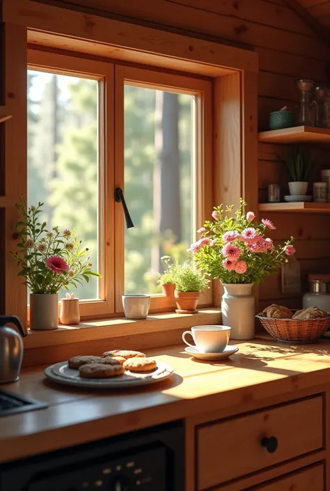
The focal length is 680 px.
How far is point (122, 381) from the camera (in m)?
1.896
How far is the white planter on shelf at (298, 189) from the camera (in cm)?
276.6
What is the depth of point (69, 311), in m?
2.332
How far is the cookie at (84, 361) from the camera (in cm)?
196.0
